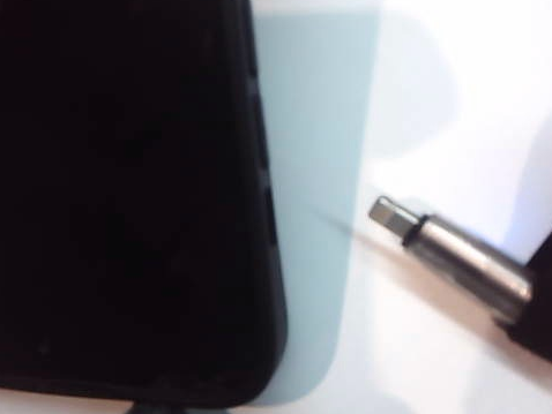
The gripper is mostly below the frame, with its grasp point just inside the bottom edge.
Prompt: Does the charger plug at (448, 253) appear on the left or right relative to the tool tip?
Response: right

